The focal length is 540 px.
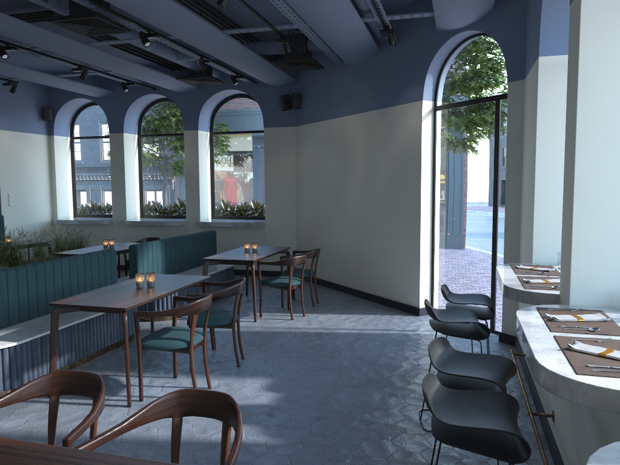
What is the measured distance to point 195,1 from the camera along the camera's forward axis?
634 centimetres

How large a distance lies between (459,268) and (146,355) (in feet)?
12.1

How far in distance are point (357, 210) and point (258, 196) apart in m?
2.93

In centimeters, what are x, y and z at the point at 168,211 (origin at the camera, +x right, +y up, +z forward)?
(-285, 42, 1081)

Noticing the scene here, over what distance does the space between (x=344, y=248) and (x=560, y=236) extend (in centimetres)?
415

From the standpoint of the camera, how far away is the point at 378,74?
7287mm

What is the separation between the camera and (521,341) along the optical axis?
8.16ft

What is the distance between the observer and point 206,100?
985cm

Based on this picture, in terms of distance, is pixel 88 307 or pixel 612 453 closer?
pixel 612 453

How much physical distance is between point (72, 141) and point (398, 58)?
24.6 ft

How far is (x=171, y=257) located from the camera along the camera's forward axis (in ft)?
23.8

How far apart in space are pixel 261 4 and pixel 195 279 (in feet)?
11.9

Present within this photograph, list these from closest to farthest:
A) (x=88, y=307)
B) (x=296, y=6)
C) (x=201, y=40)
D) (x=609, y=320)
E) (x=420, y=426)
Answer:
(x=609, y=320), (x=420, y=426), (x=88, y=307), (x=296, y=6), (x=201, y=40)

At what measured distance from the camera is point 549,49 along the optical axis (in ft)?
14.1

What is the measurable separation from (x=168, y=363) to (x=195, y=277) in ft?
2.84

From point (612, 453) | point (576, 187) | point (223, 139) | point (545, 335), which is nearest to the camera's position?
point (612, 453)

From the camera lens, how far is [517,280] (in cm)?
369

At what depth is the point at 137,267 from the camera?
6513 millimetres

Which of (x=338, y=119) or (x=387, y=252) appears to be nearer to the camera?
(x=387, y=252)

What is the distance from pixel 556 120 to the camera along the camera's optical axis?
433 cm

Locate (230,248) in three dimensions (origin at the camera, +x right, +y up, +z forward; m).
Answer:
(-1.48, -0.30, 9.97)

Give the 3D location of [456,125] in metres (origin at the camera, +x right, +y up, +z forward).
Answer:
(1.74, 1.27, 6.36)

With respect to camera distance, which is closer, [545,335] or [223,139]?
[545,335]
